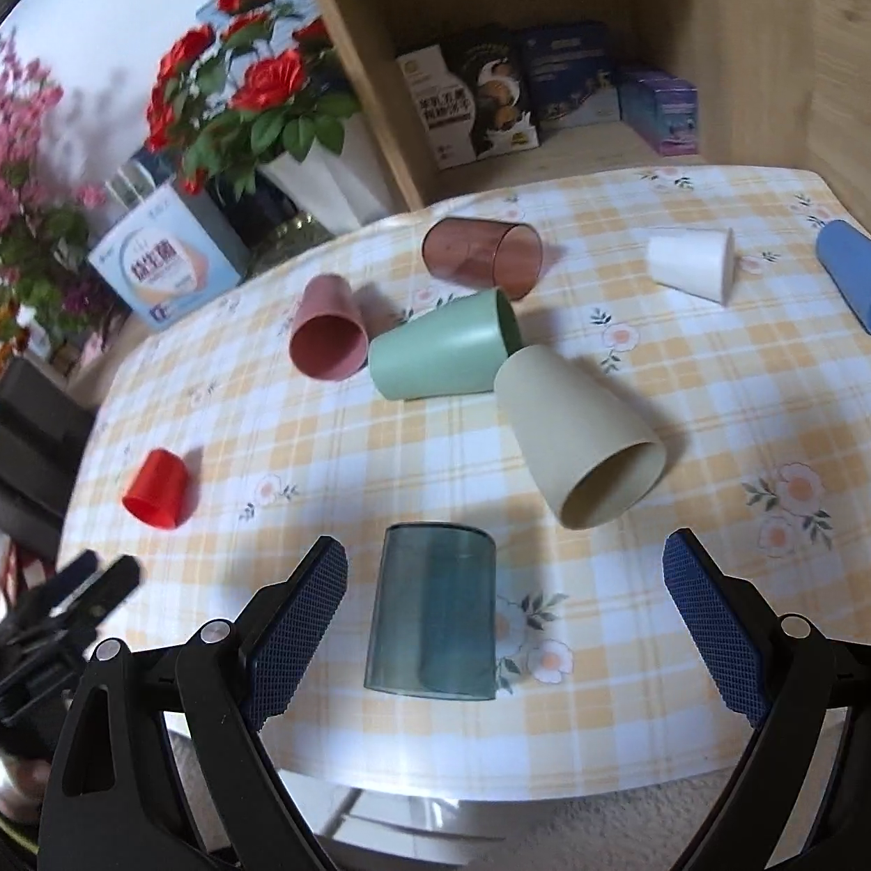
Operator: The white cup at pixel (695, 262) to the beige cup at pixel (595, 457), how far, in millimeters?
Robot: 201 mm.
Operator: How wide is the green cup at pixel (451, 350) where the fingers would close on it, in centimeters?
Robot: 6.2 cm.
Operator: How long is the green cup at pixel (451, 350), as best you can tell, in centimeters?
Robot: 11.8 cm.
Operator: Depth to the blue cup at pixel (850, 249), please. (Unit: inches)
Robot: 10.4 in.
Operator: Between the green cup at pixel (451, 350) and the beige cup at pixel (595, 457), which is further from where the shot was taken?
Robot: The green cup.
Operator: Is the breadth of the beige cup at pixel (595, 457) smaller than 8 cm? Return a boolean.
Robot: True
